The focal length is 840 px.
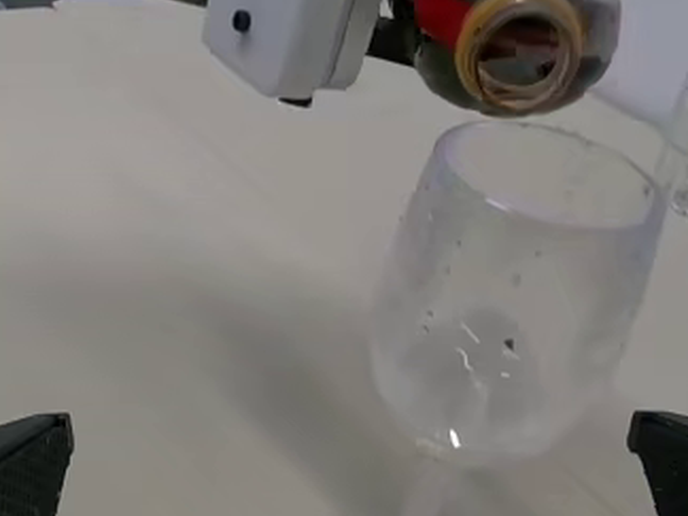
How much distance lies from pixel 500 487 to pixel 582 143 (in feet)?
0.623

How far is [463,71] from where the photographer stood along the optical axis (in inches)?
9.32

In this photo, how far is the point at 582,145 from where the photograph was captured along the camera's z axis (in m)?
0.216

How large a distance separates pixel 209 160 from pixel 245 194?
43mm

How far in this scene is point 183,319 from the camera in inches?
16.07

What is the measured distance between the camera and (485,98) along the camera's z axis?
24.0 centimetres

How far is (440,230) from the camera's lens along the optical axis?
202 mm

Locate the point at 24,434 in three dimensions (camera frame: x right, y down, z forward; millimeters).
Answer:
(-34, 19, 86)

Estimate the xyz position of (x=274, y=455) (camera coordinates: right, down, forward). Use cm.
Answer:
(-2.8, 8.4, 34.8)

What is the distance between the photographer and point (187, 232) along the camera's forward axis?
1.541ft

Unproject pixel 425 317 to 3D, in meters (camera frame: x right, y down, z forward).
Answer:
(0.021, 0.015, 0.211)

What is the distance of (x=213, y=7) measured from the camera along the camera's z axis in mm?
240

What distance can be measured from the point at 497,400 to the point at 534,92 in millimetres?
84

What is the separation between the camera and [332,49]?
0.230 meters

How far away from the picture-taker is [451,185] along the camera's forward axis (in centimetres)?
19.7
